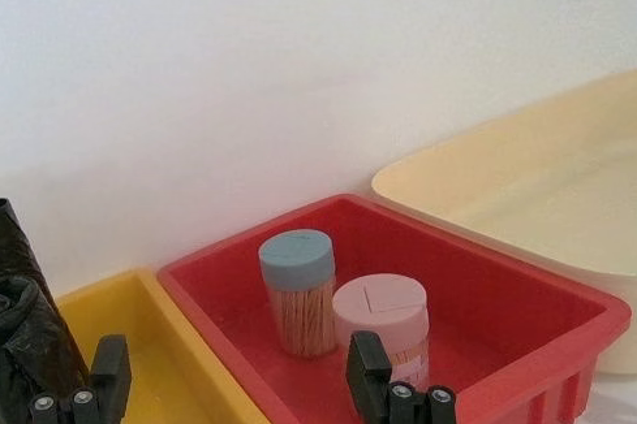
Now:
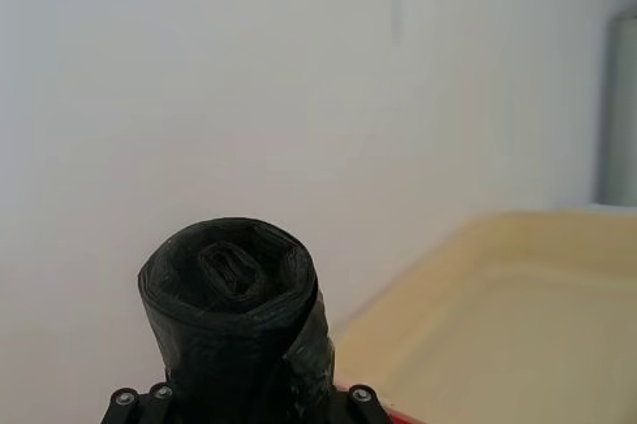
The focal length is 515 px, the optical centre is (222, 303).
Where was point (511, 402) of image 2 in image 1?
[595, 268]
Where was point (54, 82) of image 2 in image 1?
out of view
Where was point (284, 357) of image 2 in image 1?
on the gripper
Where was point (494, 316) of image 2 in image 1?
[609, 192]
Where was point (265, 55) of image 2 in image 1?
out of view
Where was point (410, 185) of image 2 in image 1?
[534, 11]
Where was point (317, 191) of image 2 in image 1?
out of view
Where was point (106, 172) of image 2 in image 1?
out of view
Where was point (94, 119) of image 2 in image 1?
out of view
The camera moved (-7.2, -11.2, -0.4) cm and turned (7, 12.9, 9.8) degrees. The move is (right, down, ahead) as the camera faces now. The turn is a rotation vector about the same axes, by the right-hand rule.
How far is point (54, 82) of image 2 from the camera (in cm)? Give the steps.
Match in image 1: out of view, so can't triangulate
Depth ~ 29.0 cm
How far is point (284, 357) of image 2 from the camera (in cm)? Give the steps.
Match in image 1: it moves with the camera, so can't triangulate
Depth ~ 12.7 cm
